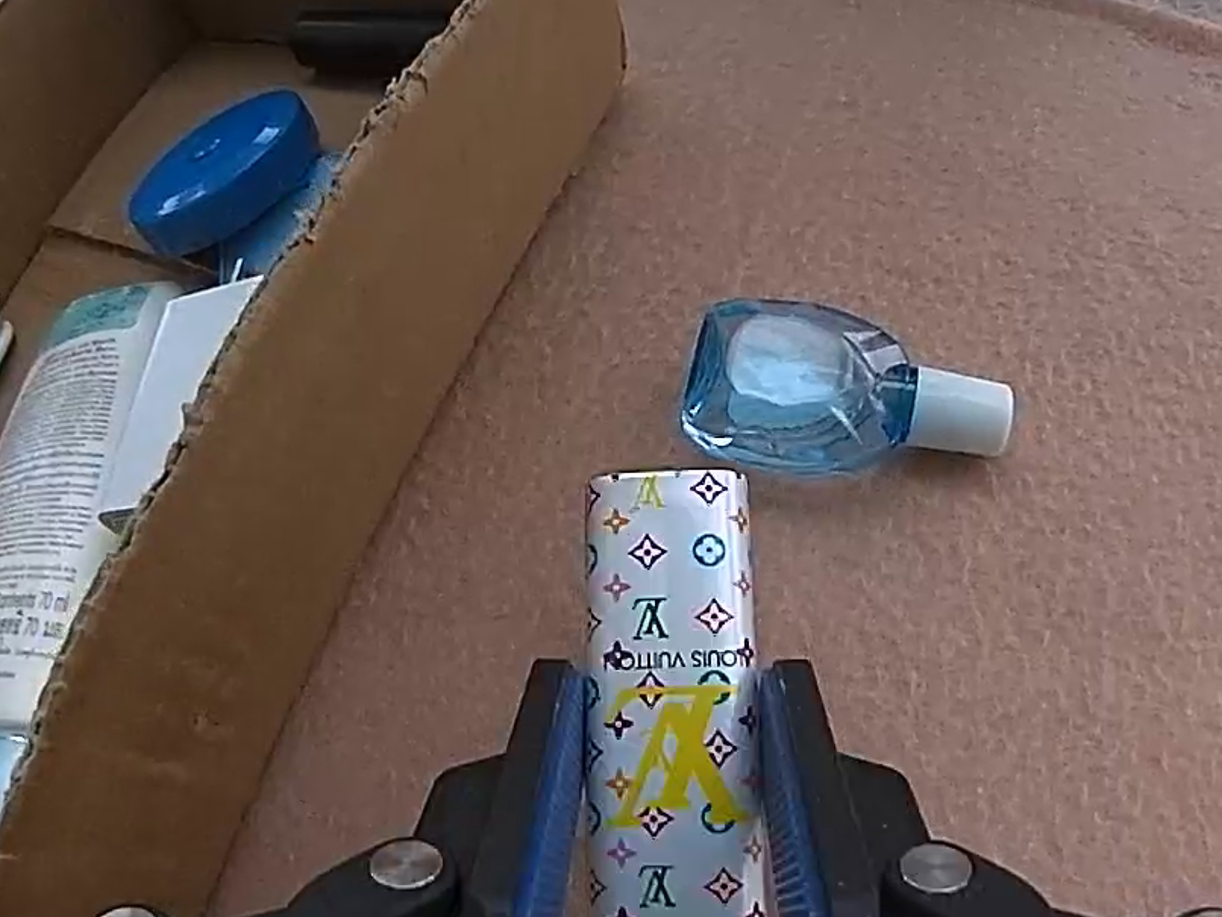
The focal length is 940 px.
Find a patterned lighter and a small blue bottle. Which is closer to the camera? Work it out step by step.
Patterned lighter: at (672, 729), depth ~ 10.8 cm
Small blue bottle: at (814, 400), depth ~ 15.6 cm
Depths: 10.8 < 15.6
Answer: patterned lighter
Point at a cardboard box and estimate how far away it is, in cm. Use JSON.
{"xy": [391, 241], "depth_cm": 14.0}
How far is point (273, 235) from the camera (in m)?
0.192
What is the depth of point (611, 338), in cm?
18.3
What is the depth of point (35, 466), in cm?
15.2
